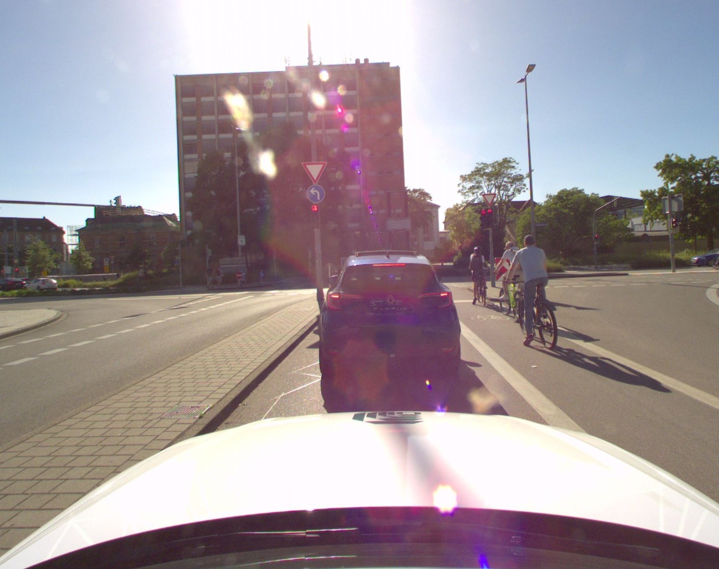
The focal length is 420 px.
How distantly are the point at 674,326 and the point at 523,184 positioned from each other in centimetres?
6605

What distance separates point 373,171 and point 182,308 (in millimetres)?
67223

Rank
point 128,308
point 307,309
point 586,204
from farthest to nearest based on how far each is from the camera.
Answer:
1. point 586,204
2. point 128,308
3. point 307,309

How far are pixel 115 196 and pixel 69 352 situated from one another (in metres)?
23.3

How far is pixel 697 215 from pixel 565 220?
1464cm

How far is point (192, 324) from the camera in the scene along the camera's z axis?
10740 mm

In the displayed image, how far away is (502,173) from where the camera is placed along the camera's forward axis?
64.6 meters

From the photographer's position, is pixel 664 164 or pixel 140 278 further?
pixel 140 278

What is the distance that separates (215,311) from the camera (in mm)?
13407

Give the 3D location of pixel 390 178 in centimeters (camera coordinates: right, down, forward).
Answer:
(604, -1998, 7846)

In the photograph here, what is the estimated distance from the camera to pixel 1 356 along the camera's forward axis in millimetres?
8162

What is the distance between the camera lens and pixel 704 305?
10.7 meters

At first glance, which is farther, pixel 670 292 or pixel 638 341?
pixel 670 292

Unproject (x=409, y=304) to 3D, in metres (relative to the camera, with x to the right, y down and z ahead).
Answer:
(0.60, 0.22, 5.00)

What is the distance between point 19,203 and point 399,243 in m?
51.1

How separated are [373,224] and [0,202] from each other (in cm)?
6191

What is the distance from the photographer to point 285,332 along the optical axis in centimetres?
812

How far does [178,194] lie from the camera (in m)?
80.2

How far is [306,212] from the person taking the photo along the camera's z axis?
52081 millimetres

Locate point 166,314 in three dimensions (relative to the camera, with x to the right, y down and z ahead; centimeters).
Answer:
(-606, 90, 1369)

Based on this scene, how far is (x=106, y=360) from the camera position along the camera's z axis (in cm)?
716

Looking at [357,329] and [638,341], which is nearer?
[357,329]

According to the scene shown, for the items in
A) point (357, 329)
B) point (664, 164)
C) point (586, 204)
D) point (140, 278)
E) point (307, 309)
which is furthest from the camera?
point (140, 278)
